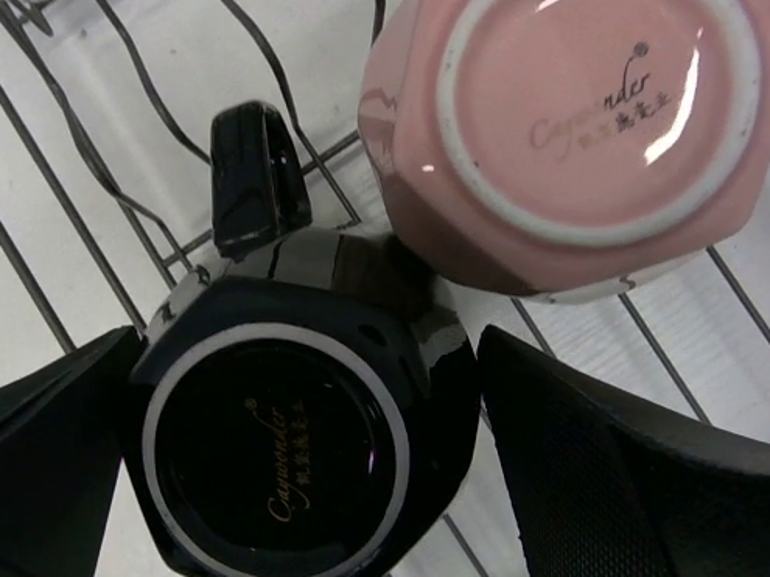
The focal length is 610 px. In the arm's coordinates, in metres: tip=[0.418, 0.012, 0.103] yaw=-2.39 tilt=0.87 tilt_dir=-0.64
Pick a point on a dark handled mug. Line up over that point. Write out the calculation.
Dark handled mug: pixel (283, 482)
Where the gripper would land: (305, 332)
Offset right in the picture ≈ 0.007 m, ignoring height (the point only appears left of the landing spot because of the viewpoint)
Offset up in the picture ≈ -0.019 m
Picture right, in the arm's axes = (cos(yaw), sin(yaw)) = (cos(-2.39), sin(-2.39)) = (-0.731, -0.683)
Picture up, in the arm's axes = (-sin(yaw), cos(yaw)) = (0.683, -0.731)
Move = offset right * picture right + offset up * picture up = 0.007 * (-0.731, -0.683) + (-0.019) * (0.683, -0.731) = (-0.018, 0.009) m
New position = tip + move = (0.418, 0.012) + (-0.018, 0.009) = (0.400, 0.021) m
Distance to move = sqrt((-0.018)^2 + 0.009^2) = 0.02012 m
Lined up before the move (within 0.02 m)? 0.02012 >= 0.02, so no
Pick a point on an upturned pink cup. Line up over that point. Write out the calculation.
Upturned pink cup: pixel (579, 94)
Where the gripper would land: (305, 332)
Offset right in the picture ≈ 0.054 m
Offset up in the picture ≈ 0.044 m
Picture right, in the arm's axes = (cos(yaw), sin(yaw)) = (cos(-2.39), sin(-2.39)) = (-0.731, -0.683)
Picture up, in the arm's axes = (-sin(yaw), cos(yaw)) = (0.683, -0.731)
Move = offset right * picture right + offset up * picture up = 0.054 * (-0.731, -0.683) + 0.044 * (0.683, -0.731) = (-0.009, -0.069) m
New position = tip + move = (0.418, 0.012) + (-0.009, -0.069) = (0.409, -0.057) m
Distance to move = sqrt((-0.009)^2 + (-0.069)^2) = 0.070 m
Lined up before the move (within 0.02 m)? 0.070 >= 0.02, so no
